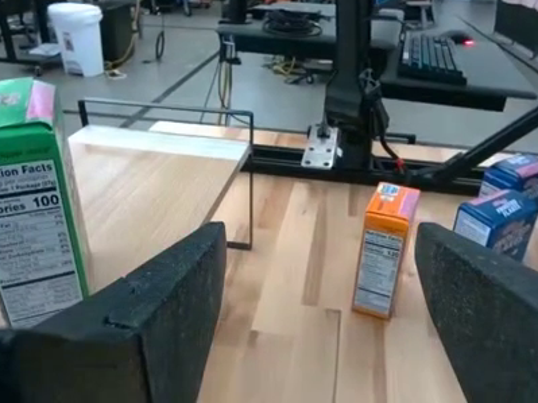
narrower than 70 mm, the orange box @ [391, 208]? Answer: yes
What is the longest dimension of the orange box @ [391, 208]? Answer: 136 mm
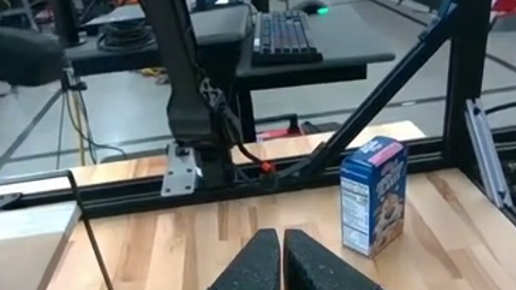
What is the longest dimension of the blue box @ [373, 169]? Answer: 134 mm
